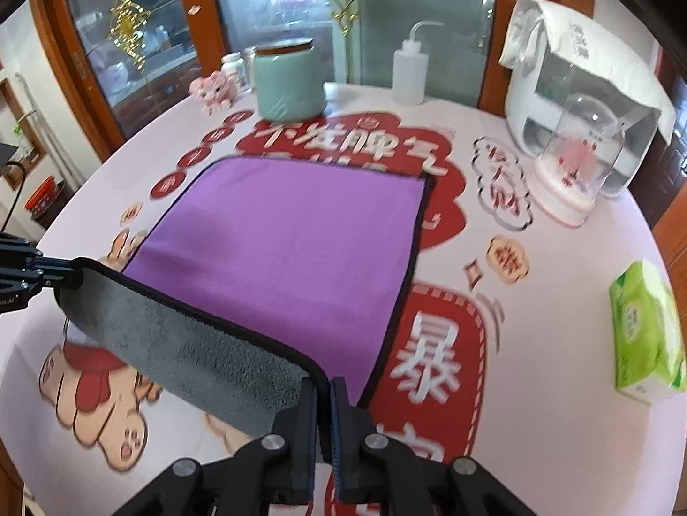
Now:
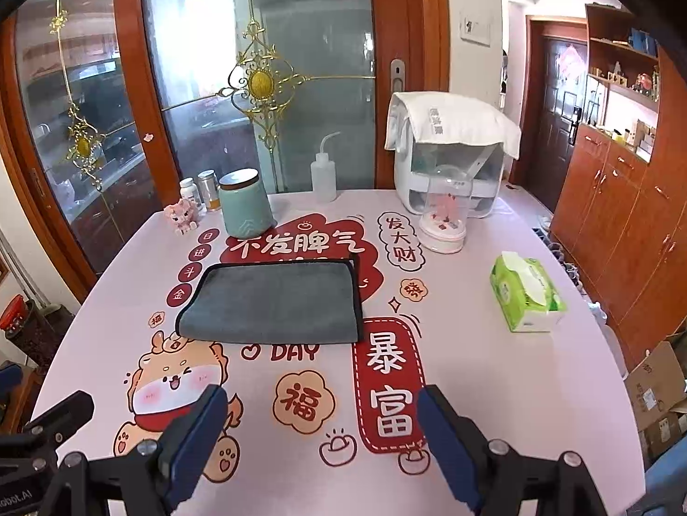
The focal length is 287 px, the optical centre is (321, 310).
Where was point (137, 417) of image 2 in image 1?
[66, 342]
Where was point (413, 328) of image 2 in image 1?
[491, 328]
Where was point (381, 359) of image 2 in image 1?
[417, 370]
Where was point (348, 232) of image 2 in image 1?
[429, 143]
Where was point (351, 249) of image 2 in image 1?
[427, 166]
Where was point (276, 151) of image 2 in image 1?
[355, 37]
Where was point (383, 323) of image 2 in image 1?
[444, 302]
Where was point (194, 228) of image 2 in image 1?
[226, 108]
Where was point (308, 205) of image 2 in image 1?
[381, 102]
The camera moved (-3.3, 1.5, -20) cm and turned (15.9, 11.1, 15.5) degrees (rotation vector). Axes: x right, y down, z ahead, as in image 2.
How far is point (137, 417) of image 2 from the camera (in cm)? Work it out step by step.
Same point in image 1: (66, 342)
Lens distortion: too large to triangulate
Depth by eye ≈ 34.7 cm
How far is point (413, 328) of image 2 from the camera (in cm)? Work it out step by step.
Same point in image 1: (491, 328)
Lens distortion: too large to triangulate
Depth by eye ≈ 42.9 cm
